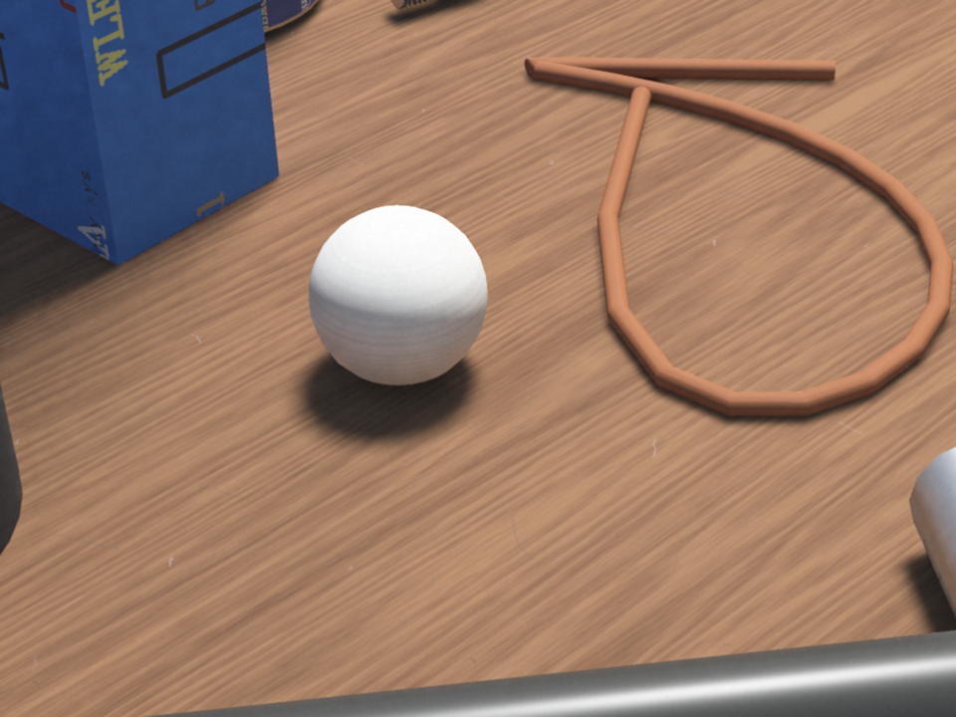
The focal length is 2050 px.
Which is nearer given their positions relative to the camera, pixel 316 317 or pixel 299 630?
pixel 299 630

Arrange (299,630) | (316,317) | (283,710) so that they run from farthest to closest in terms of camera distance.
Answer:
(316,317) > (299,630) > (283,710)

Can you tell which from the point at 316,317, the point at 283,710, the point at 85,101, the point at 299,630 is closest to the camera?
the point at 283,710

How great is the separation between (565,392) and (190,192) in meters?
0.119

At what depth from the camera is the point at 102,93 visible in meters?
0.481

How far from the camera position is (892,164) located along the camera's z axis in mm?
533

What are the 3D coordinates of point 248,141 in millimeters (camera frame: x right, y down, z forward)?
(-59, -55, 525)

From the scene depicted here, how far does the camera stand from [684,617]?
1.306ft

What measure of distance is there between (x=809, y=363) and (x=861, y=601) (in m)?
0.079

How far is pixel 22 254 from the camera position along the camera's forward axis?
0.513 m

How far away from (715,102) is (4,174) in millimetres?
189

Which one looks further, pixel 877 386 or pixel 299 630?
pixel 877 386

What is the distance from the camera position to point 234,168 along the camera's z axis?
0.524 m

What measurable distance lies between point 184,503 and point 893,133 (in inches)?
8.89

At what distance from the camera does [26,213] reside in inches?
20.71

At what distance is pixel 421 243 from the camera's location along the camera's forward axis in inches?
17.35

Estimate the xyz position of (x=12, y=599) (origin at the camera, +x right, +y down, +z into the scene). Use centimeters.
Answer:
(-9.3, 4.8, 40.9)

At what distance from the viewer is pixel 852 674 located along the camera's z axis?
0.349 m

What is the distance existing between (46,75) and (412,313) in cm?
11.7

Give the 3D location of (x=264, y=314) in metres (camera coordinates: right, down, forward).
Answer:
(-0.051, -0.011, 0.488)

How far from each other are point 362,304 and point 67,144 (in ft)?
0.337

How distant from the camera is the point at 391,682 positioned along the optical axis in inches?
15.22
